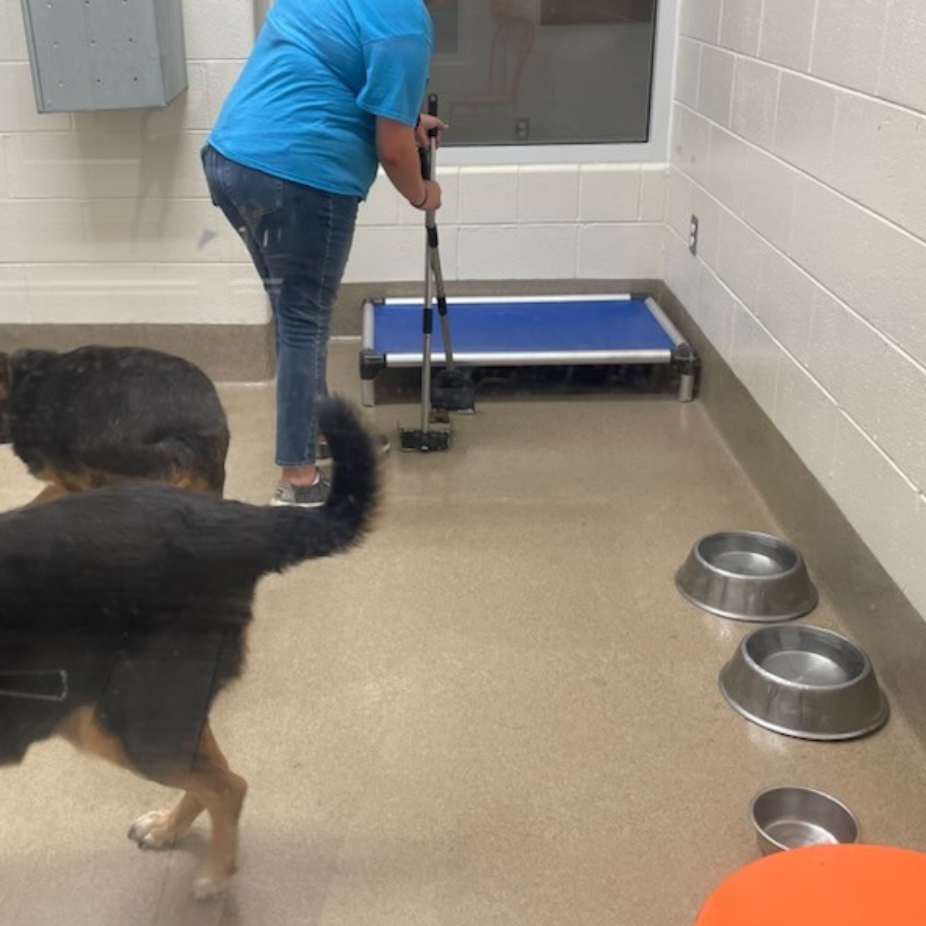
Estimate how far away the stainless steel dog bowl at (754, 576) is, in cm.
192.5
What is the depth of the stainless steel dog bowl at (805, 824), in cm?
148.0
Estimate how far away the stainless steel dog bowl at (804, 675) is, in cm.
164.9
